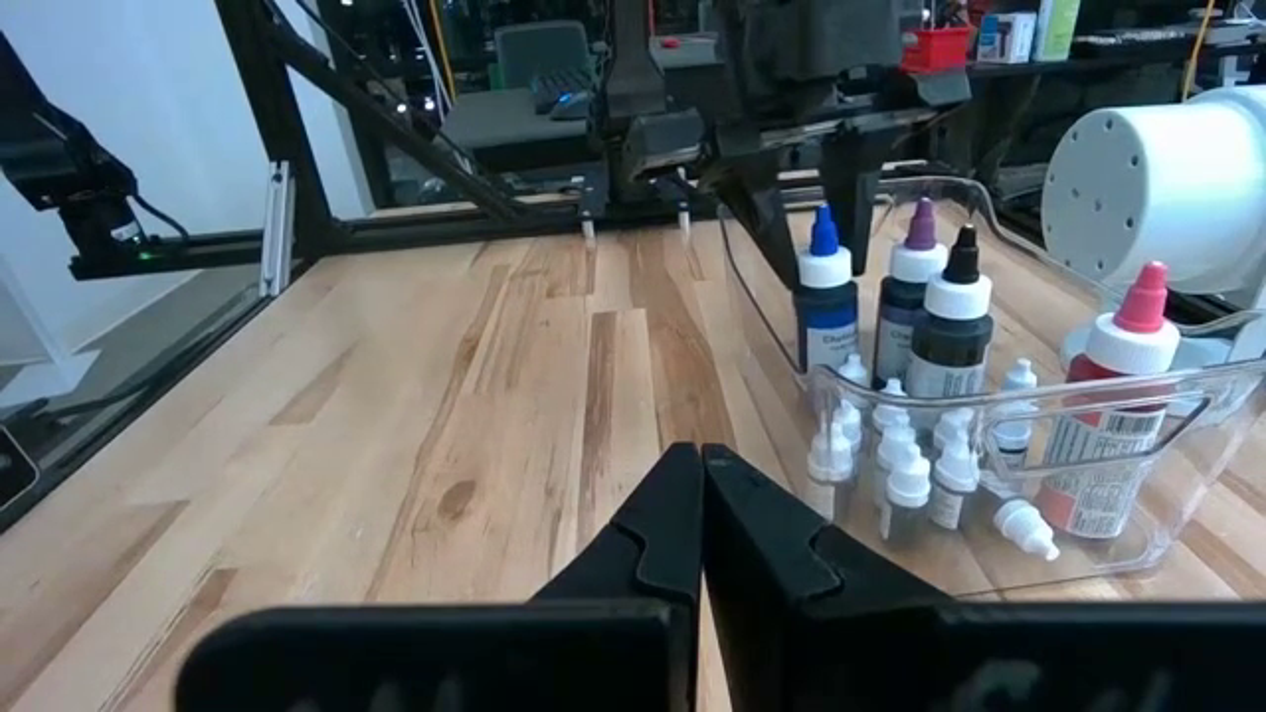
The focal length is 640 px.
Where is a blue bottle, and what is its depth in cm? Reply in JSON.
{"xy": [823, 297], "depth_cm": 33.2}
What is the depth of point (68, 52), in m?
2.057
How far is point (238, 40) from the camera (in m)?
0.620
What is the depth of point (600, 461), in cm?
36.1
